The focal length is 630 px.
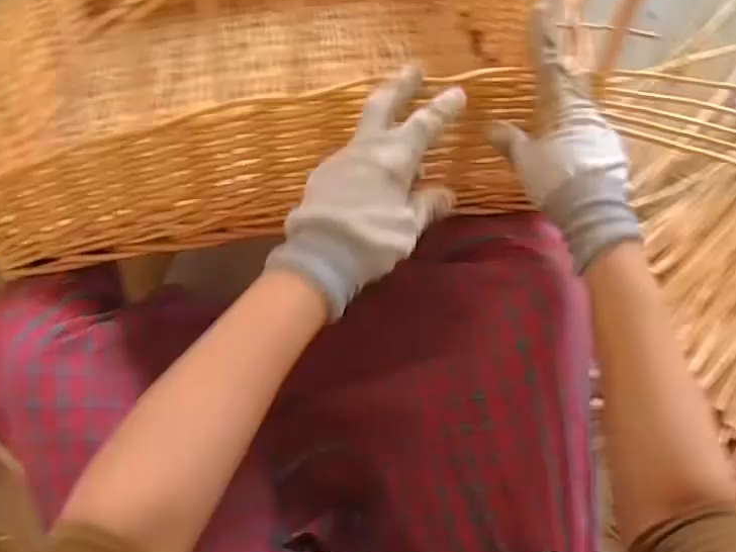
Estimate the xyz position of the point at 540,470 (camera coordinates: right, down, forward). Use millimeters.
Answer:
(137, 153, 466)

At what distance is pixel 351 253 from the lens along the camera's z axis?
399 millimetres

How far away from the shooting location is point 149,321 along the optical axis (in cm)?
57.6

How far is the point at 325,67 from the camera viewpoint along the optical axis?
28.69 inches

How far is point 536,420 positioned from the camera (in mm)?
467

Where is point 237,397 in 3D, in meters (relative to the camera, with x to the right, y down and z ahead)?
(-0.075, 0.068, 0.349)

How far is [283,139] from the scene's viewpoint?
19.49 inches

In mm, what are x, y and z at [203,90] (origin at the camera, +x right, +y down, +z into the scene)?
(-195, -222, 699)

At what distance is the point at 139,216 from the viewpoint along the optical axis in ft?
1.693

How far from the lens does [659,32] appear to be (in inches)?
37.52

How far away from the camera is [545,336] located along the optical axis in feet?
1.541

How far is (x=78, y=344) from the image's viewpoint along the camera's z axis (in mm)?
454
